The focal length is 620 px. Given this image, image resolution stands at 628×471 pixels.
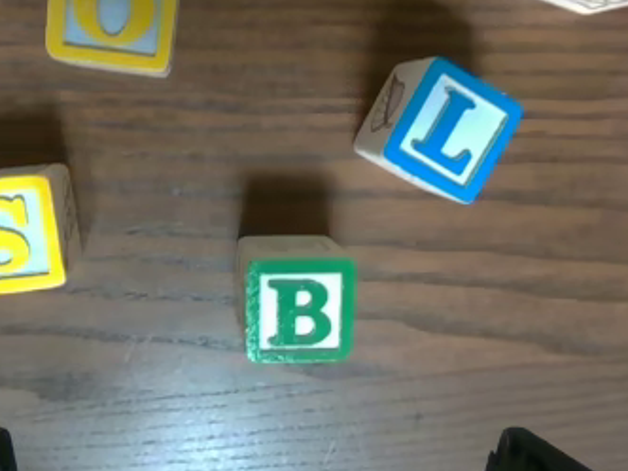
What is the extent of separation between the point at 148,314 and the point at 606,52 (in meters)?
0.168

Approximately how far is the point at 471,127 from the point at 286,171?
0.056m

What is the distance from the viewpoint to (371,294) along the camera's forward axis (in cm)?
20.6

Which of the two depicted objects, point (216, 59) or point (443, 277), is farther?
point (443, 277)

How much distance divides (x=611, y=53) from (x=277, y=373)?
0.488 ft

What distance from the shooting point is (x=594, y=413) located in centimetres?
23.4

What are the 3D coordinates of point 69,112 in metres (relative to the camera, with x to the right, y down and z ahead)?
(-0.072, -0.036, 0.174)

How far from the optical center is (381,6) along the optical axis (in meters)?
0.188

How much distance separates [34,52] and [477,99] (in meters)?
0.124

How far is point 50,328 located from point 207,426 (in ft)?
0.201

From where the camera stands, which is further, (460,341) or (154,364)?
(460,341)

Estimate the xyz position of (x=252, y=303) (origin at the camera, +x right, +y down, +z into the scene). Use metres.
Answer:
(-0.017, 0.019, 0.167)

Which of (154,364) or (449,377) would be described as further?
(449,377)

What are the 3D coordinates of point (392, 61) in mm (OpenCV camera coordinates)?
(23, -53, 192)

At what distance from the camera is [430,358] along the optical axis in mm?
215

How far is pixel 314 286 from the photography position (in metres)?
0.169

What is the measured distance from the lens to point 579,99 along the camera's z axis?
20.7 centimetres

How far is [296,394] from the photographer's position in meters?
0.208

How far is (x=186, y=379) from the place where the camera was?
0.199 meters

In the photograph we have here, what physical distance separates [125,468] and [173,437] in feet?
0.063

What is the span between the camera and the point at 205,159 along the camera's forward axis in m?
0.186
